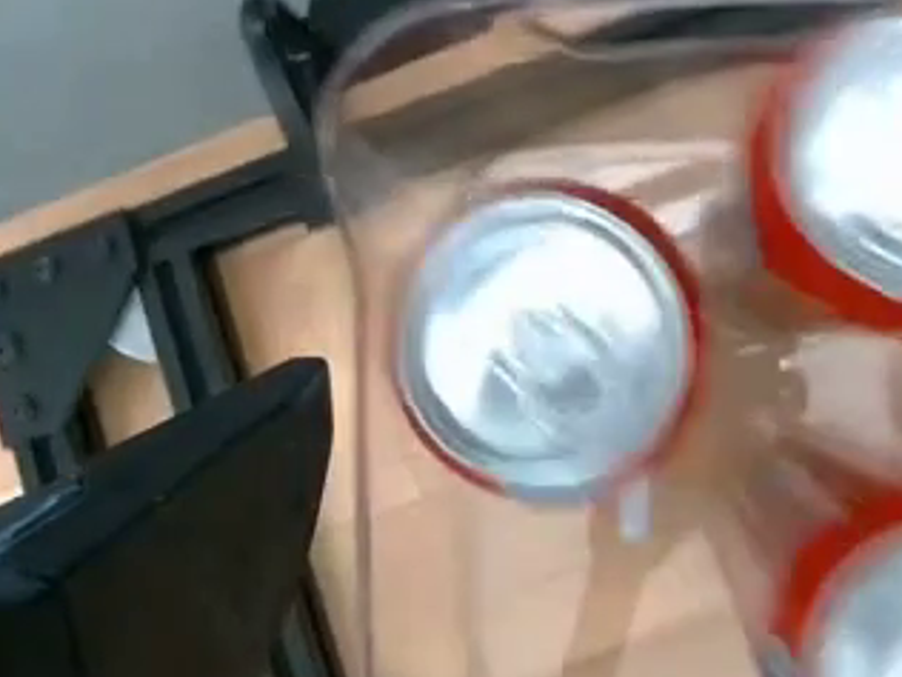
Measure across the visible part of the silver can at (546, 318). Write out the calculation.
True size ≈ 6.8 cm
Endpoints: (546, 184), (546, 501)
Apparent size = 501 - 184 = 317 px
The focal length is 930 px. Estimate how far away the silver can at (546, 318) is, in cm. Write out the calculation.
Depth = focal length × true size / apparent size = 930 × 6.8 / 317 = 19.9 cm
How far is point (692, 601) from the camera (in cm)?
29.1
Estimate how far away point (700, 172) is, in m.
0.304
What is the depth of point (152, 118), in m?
1.251
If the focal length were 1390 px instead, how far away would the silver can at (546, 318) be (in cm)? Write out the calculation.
Depth = focal length × true size / apparent size = 1390 × 6.8 / 317 = 29.8 cm
